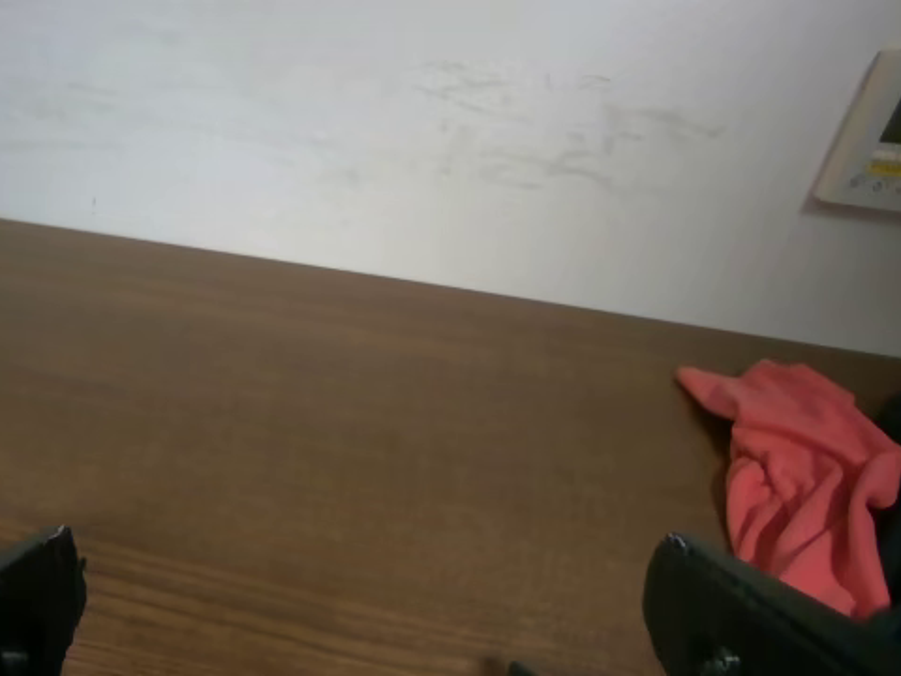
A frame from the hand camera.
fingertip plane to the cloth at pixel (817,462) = 0.252m.
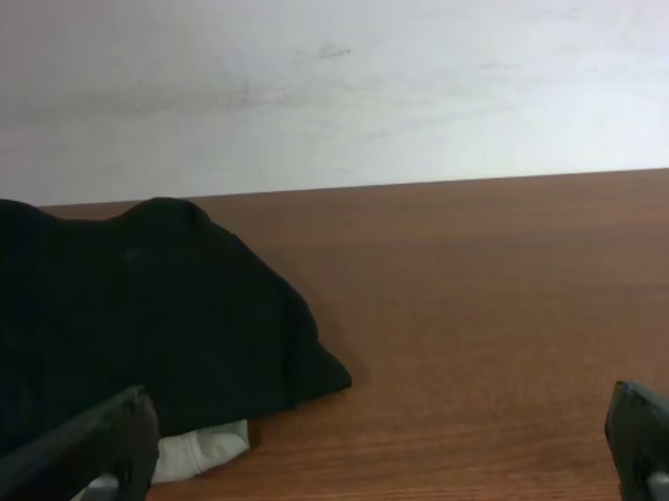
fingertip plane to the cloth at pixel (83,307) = 0.165m.
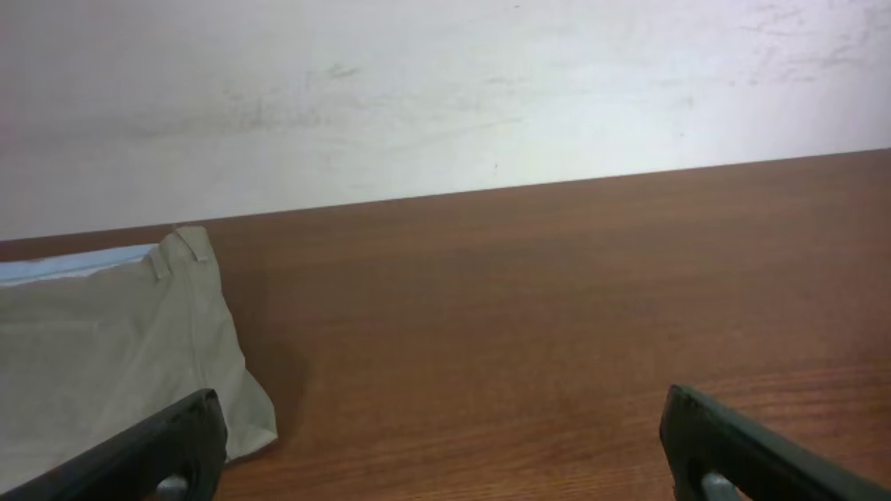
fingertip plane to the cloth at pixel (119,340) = 0.224m.
